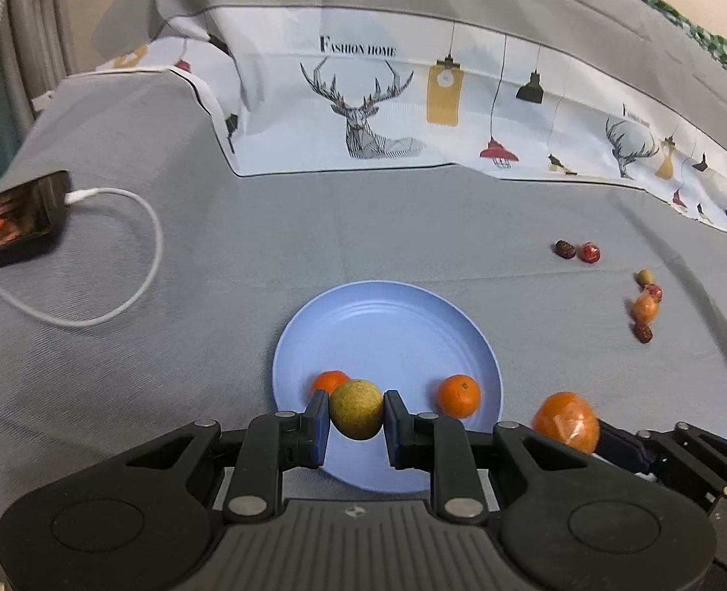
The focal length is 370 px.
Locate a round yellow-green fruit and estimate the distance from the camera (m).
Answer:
(357, 410), 0.127 m

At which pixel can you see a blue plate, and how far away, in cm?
(394, 321), 34.8 cm

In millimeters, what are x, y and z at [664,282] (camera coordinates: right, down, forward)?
(513, -27, 470)

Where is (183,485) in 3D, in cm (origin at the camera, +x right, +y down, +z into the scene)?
(-3.6, 3.8, 6.1)

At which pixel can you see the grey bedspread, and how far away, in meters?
[419,237], 0.441 meters

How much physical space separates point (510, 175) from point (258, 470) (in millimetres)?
612

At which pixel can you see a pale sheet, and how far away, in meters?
(468, 93), 0.561 meters

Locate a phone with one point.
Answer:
(16, 217)

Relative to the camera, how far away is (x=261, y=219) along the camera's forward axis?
1.367ft

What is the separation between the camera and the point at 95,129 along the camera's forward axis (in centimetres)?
23.6

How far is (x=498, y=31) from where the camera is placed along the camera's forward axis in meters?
0.478

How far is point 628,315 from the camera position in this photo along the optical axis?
416 millimetres

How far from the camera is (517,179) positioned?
561 mm

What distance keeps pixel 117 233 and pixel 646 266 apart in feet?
2.311

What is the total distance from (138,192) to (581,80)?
0.739 meters

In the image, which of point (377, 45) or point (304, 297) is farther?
point (377, 45)

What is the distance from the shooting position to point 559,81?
53.1cm

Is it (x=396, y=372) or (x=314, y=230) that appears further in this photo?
(x=314, y=230)

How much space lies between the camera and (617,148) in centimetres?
62.8

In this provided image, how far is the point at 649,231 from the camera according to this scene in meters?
0.539

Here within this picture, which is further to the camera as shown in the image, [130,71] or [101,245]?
[130,71]

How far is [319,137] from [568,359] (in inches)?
18.27
